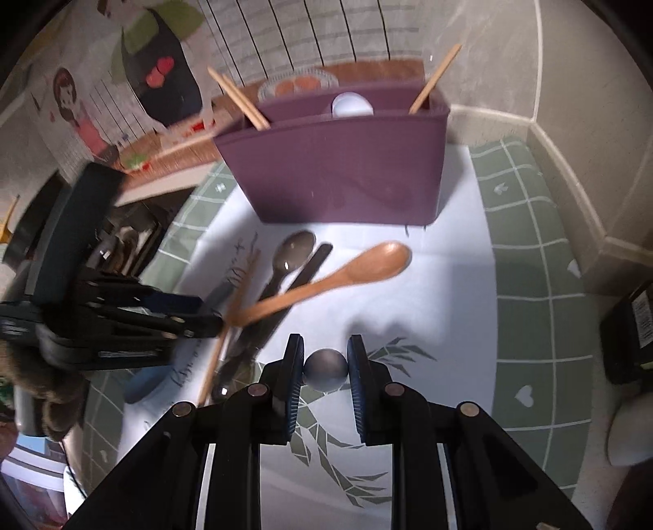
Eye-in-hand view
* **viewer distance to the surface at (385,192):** 183 mm.
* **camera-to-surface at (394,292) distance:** 179 mm.
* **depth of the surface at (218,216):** 281 mm.
